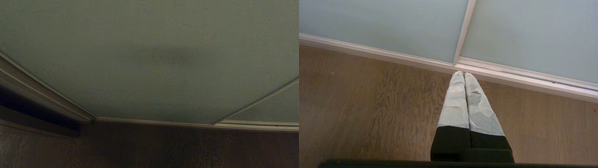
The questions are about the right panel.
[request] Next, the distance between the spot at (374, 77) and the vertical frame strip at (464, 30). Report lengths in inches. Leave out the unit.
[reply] 20
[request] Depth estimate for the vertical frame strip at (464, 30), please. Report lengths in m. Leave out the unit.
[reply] 0.44
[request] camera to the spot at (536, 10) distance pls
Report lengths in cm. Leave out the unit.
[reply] 36
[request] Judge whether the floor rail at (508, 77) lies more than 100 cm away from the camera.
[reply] No.
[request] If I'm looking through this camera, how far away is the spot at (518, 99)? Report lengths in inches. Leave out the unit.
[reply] 30
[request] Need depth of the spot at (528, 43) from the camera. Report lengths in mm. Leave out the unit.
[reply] 476
